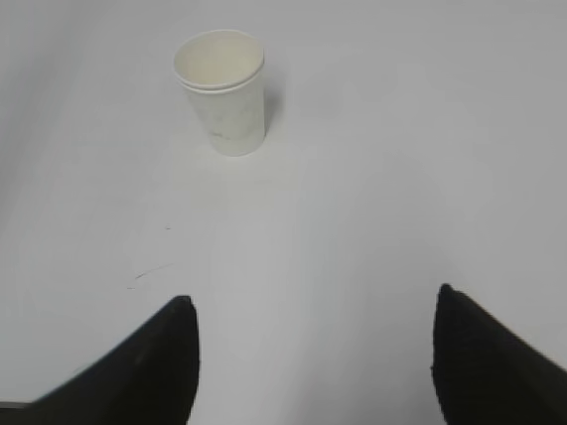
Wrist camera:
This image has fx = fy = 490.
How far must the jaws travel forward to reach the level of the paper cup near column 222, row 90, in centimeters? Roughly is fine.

28 centimeters

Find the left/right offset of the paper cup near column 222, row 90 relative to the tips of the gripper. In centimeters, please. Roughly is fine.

7 centimeters to the left

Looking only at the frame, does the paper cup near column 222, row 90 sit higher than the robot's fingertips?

yes

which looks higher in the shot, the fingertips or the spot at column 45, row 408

the fingertips

